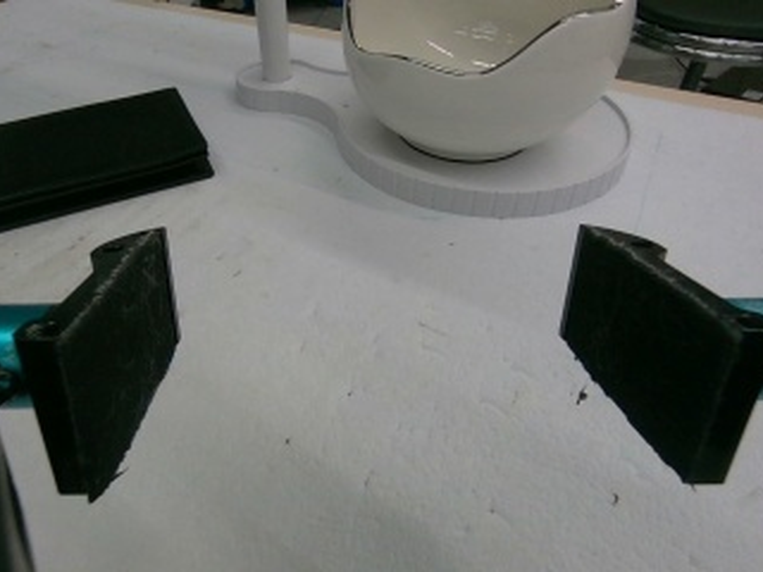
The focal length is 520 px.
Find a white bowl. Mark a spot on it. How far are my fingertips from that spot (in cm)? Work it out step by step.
Where the fingertips would meet: pixel (369, 315), depth ≈ 11.2 cm
White bowl: pixel (468, 77), depth ≈ 21.3 cm
Forward = object depth − fingertip depth = 21.3 − 11.2 = 10.1 cm
Right of the fingertips ≈ 4.9 cm
Down from the fingertips ≈ -9.2 cm
Distance = √(forward² + right² + down²) = √(10.1² + 4.9² + (-9.2)²) = 14.5 cm
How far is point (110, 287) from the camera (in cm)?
8.4
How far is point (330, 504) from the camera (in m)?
0.15
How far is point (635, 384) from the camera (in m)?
0.09
